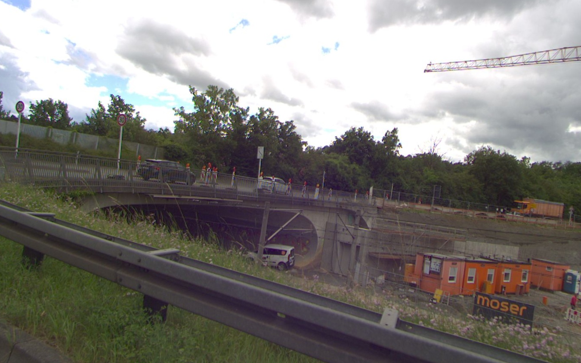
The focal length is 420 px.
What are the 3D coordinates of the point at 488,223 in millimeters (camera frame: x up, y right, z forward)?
(-5110, 24938, 52571)

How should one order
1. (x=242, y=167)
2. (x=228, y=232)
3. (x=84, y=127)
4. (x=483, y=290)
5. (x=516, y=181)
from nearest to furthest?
(x=483, y=290), (x=228, y=232), (x=84, y=127), (x=242, y=167), (x=516, y=181)

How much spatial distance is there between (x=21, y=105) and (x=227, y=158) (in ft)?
90.5

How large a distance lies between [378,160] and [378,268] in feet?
99.8

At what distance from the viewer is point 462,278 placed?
3331cm

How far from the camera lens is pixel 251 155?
51.3 m

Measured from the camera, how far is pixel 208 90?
51.6 metres

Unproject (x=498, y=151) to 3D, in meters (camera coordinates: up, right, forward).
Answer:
(5.38, 38.57, 77.25)

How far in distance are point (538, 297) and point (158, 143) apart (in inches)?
1543

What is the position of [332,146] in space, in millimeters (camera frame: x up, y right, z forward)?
(5524, 6885, 68782)

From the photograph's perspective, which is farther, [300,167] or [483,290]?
[300,167]

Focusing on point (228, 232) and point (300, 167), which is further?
point (300, 167)

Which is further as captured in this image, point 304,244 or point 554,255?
point 554,255

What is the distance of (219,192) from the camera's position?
26874 mm

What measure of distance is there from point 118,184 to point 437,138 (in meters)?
64.6

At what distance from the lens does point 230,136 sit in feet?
158

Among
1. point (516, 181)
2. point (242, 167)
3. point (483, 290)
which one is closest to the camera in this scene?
point (483, 290)

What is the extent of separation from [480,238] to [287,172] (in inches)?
977

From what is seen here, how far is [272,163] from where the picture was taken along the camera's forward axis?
53.2 m

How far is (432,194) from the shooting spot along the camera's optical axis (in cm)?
6885

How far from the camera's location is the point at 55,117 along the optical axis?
72.9 m

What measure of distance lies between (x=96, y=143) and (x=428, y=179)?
1996 inches

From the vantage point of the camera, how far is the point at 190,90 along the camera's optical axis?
4941 cm
